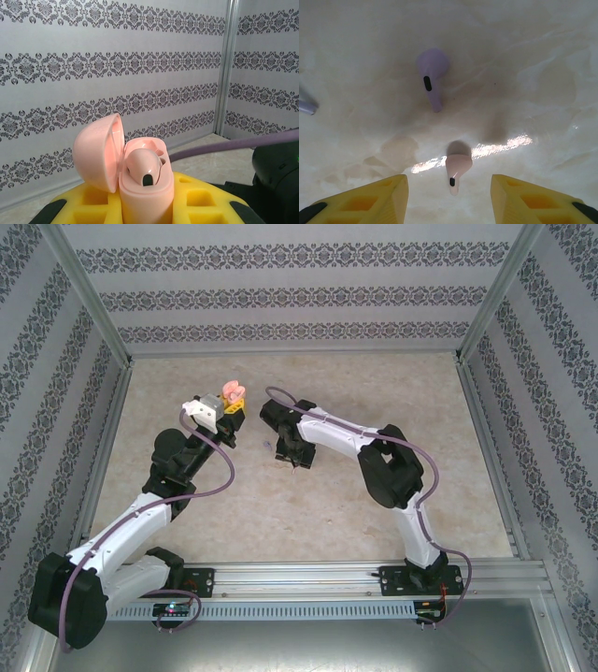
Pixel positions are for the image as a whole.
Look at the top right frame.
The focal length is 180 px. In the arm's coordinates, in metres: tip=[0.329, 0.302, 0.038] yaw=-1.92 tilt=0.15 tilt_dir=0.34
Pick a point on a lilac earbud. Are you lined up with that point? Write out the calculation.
Lilac earbud: pixel (432, 74)
Where the gripper would land: (452, 162)
Offset right in the image ≈ -0.010 m
Offset up in the image ≈ 0.052 m
Image right, in the arm's axes = (cos(yaw), sin(yaw)) = (cos(-1.92), sin(-1.92)) = (-0.342, -0.940)
Image up, in the arm's axes = (-sin(yaw), cos(yaw)) = (0.940, -0.342)
Move = offset right × image right + offset up × image up = -0.010 × (-0.342, -0.940) + 0.052 × (0.940, -0.342) = (0.052, -0.008) m
New position = tip + move = (0.329, 0.302) + (0.052, -0.008) = (0.381, 0.294) m
Length of the move = √(0.052² + (-0.008)²) = 0.053 m
Lined up (within 0.02 m)? 0.053 ≥ 0.02, so no
